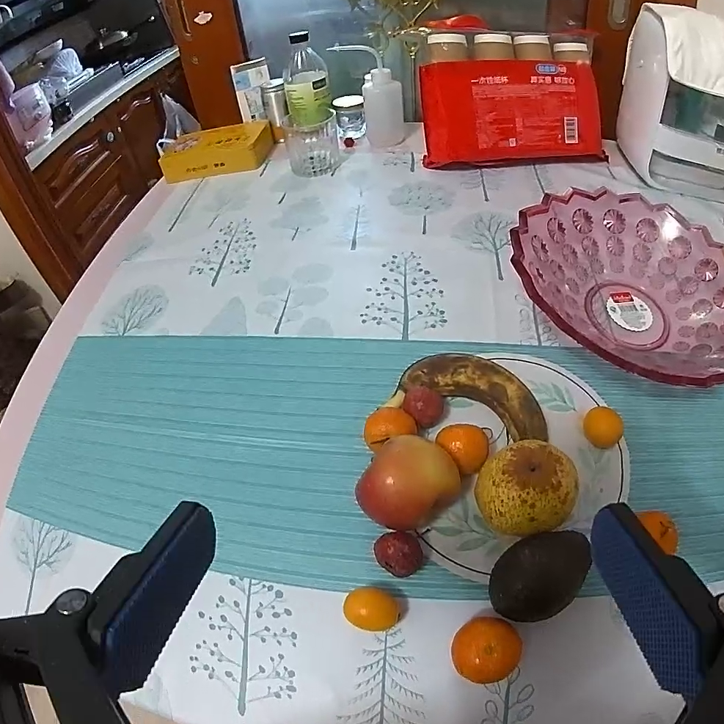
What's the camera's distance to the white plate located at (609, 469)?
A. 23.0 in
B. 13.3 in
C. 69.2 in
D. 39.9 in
B
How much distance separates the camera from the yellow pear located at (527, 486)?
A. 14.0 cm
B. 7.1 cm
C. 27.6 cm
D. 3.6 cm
C
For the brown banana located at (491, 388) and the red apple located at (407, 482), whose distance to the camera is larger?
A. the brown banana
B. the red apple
A
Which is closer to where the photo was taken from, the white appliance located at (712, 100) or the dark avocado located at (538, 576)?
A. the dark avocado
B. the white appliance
A
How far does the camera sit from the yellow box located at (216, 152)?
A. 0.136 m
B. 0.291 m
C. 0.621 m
C
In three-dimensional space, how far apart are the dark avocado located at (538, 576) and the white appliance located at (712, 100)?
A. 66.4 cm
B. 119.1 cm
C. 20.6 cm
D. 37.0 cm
A
